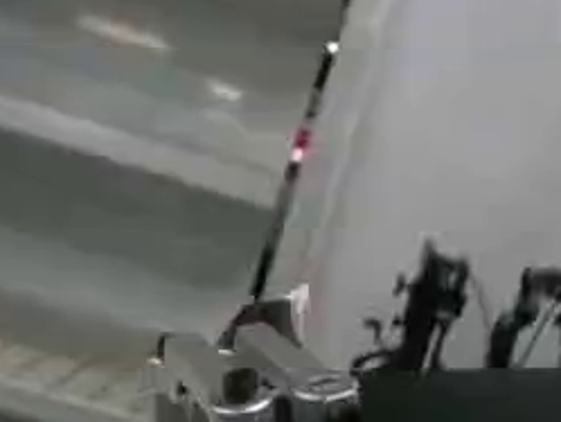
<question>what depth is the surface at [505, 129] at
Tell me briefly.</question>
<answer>The camera is 5.2 ft from the surface at [505, 129].</answer>
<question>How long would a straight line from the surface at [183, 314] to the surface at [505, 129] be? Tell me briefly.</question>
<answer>2.5 ft or so.</answer>
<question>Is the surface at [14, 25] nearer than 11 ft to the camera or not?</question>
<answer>Yep</answer>
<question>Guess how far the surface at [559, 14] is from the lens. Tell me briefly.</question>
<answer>5.1 ft, roughly.</answer>
